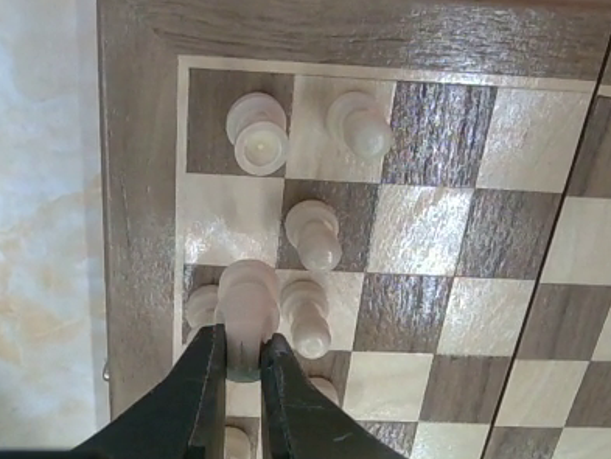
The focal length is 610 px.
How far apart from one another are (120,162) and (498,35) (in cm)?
11.4

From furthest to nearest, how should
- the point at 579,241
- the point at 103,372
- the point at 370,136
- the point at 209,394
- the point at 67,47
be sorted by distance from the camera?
1. the point at 103,372
2. the point at 579,241
3. the point at 67,47
4. the point at 370,136
5. the point at 209,394

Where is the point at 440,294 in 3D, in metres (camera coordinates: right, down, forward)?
(0.045, 0.022, 0.209)

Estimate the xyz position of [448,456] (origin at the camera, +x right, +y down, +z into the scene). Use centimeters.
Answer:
(5.6, 8.9, 23.8)

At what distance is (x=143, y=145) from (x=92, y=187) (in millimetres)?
39

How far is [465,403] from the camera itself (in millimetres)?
229

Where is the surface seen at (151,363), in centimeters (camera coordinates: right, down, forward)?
(-5.4, 4.7, 20.7)

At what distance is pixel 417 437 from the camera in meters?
0.23

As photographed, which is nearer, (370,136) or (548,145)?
(370,136)

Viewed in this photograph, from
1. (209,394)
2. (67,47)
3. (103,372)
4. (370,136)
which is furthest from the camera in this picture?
(103,372)

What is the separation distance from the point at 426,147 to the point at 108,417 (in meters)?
0.17

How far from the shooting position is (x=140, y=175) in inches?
7.14

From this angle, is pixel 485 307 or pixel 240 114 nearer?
pixel 240 114

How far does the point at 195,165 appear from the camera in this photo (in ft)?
0.60

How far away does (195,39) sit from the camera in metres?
0.17

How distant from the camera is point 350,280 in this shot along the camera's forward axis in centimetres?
20.3

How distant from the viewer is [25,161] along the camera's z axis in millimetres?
199

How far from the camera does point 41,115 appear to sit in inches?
7.63

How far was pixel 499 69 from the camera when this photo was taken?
7.20 inches

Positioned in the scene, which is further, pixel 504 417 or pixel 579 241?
pixel 504 417

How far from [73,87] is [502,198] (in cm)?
14.1

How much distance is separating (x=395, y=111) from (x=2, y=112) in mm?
125

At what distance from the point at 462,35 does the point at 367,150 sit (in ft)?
0.15
